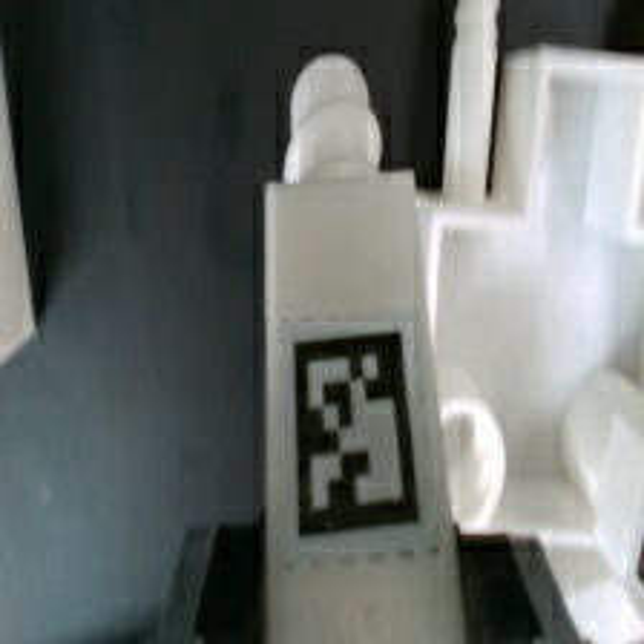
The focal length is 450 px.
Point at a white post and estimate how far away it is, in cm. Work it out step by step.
Location: (475, 44)
Edges: (449, 99), (492, 103)
Size in pixels = sqrt((492 - 449)**2 + (103 - 99)**2) = 43 px
True size ~ 1.5 cm
Depth = focal length * true size / size in pixels = 450 * 1.5 / 43 = 15.7 cm
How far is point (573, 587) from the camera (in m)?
0.17
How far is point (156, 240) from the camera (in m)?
0.18
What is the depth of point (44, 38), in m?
0.17
